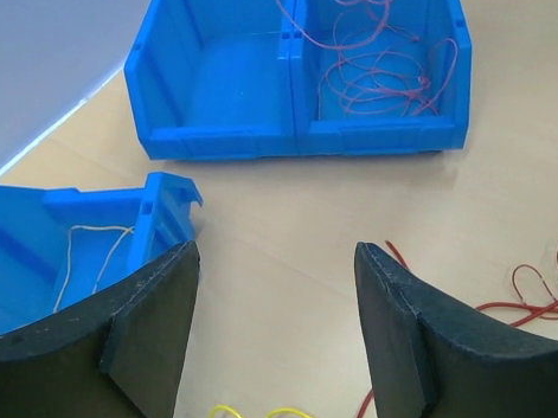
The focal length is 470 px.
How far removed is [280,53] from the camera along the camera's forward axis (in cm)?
39.4

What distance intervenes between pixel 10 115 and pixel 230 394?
0.395 meters

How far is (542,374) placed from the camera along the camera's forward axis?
1.69 inches

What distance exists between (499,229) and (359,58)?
25.8cm

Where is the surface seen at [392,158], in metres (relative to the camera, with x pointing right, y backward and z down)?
(0.113, -0.455, -0.051)

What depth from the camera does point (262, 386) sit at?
0.355 m

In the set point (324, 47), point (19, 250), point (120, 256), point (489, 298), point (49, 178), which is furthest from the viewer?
point (324, 47)

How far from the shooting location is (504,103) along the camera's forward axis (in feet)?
1.545

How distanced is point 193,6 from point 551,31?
0.423 metres

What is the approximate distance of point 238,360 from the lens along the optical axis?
370 millimetres

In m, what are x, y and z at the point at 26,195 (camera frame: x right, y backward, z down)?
(-0.215, -0.400, -0.011)

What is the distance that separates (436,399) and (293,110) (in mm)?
360

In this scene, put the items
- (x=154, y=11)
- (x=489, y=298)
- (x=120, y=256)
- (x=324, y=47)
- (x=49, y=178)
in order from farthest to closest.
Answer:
(x=324, y=47) > (x=49, y=178) > (x=154, y=11) > (x=120, y=256) > (x=489, y=298)

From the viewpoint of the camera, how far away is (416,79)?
50.4cm

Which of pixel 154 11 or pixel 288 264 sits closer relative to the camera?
pixel 288 264

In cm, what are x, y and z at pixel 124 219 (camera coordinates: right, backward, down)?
(-14.1, -43.0, 1.0)

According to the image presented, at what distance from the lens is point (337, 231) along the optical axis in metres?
0.419

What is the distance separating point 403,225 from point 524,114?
7.22 inches

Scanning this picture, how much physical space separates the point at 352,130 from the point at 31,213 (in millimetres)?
290

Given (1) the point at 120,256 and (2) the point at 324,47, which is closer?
(1) the point at 120,256

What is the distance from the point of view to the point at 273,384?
355 millimetres

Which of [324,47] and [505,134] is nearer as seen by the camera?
[505,134]

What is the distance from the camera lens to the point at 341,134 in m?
0.416
